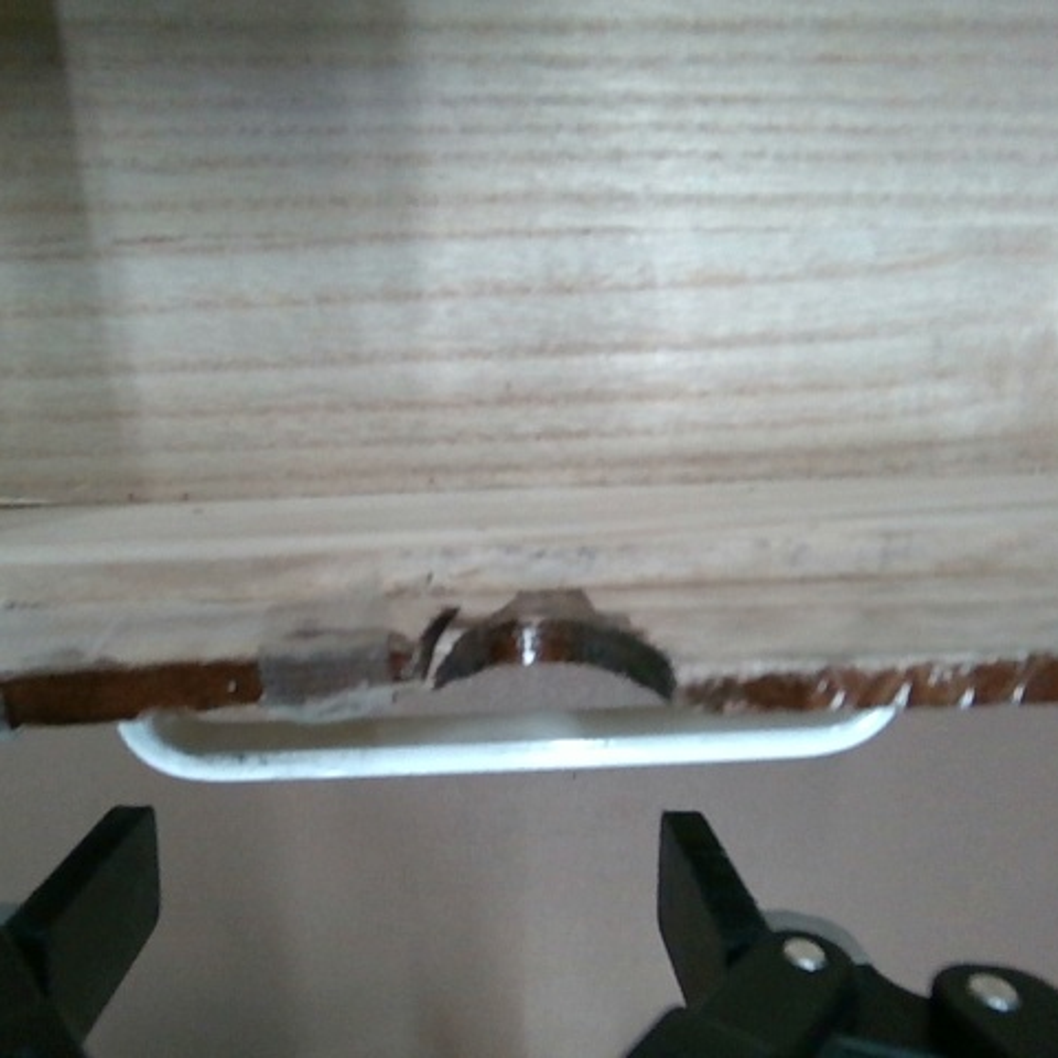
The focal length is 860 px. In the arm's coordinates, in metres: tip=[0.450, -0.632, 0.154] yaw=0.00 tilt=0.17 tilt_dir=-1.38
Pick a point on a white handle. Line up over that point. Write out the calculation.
White handle: pixel (510, 748)
Where the gripper would land: (412, 746)
Error right in the image ≈ 0.021 m
Error up in the image ≈ 0.015 m
Image right, in the arm's axes = (cos(yaw), sin(yaw)) = (cos(0.00), sin(0.00)) = (1.000, 0.000)
Image up, in the arm's axes = (-sin(yaw), cos(yaw)) = (0.000, 1.000)
Move = error right × image right + error up × image up = 0.021 × (1.000, 0.000) + 0.015 × (0.000, 1.000) = (0.021, 0.015) m
Goal = tip + move = (0.450, -0.632) + (0.021, 0.015) = (0.471, -0.617) m
Length of the move = √(0.021² + 0.015²) = 0.026 m
Lined up before moving (within 0.02 m)? 0.026 ≥ 0.02, so no
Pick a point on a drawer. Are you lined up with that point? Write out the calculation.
Drawer: pixel (519, 265)
Where the gripper would land: (412, 746)
Error right in the image ≈ 0.026 m
Error up in the image ≈ 0.112 m
Image right, in the arm's axes = (cos(yaw), sin(yaw)) = (cos(0.00), sin(0.00)) = (1.000, 0.000)
Image up, in the arm's axes = (-sin(yaw), cos(yaw)) = (0.000, 1.000)
Move = error right × image right + error up × image up = 0.026 × (1.000, 0.000) + 0.112 × (0.000, 1.000) = (0.026, 0.112) m
Goal = tip + move = (0.450, -0.632) + (0.026, 0.112) = (0.476, -0.520) m
Length of the move = √(0.026² + 0.112²) = 0.115 m
Lined up (within 0.02 m)? 0.115 ≥ 0.02, so no
